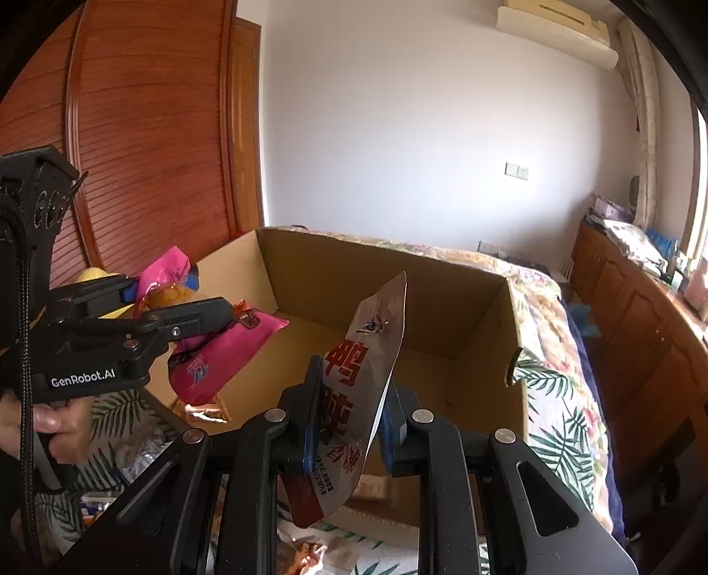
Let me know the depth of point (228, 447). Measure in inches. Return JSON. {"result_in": 2.5}
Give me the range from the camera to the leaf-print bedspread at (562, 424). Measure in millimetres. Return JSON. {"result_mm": 212}
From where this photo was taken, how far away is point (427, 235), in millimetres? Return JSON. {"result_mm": 1896}
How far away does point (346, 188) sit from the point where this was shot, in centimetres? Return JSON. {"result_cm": 191.2}
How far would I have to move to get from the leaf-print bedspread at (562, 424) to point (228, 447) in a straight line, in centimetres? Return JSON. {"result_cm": 33.5}
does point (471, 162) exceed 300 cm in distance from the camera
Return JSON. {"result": false}
